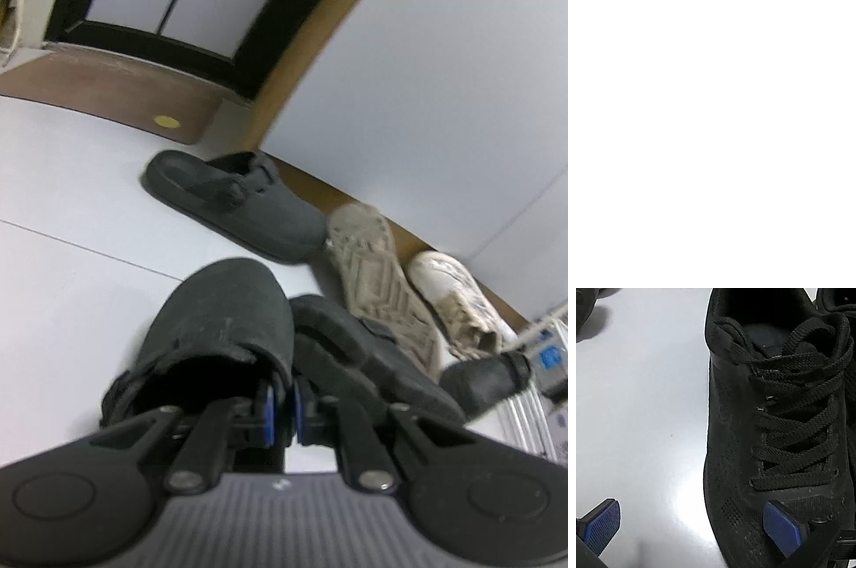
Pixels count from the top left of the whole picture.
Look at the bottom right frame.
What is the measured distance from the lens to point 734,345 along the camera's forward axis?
0.537 feet

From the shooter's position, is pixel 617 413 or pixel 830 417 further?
pixel 617 413

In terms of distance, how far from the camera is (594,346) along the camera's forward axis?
12.46 inches

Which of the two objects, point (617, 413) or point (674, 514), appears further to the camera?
point (617, 413)

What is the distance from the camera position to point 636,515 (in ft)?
0.746

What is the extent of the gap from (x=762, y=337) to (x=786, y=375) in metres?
0.102

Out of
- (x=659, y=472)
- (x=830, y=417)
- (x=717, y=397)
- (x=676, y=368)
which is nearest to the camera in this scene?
(x=830, y=417)

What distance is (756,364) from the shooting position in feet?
0.512

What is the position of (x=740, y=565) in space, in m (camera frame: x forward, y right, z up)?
(0.166, 0.017, -0.087)

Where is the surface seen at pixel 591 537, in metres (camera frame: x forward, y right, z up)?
(0.093, -0.046, -0.040)

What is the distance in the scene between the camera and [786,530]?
10.5cm

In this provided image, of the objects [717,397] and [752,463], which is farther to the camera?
[717,397]

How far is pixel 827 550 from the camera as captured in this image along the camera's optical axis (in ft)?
0.236

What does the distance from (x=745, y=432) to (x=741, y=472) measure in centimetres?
2.5

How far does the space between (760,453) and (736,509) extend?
38 mm

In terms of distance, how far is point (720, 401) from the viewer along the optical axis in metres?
0.205

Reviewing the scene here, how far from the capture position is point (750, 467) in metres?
0.173

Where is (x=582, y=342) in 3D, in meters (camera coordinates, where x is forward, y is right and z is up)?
(0.322, -0.166, 0.110)

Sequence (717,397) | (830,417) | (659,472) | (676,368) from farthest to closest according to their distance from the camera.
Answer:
(676,368) > (659,472) > (717,397) > (830,417)

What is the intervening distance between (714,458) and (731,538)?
2.27 inches

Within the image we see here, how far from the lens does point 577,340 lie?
0.325 m

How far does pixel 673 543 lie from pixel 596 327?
28.0cm

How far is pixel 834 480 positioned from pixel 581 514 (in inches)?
8.23
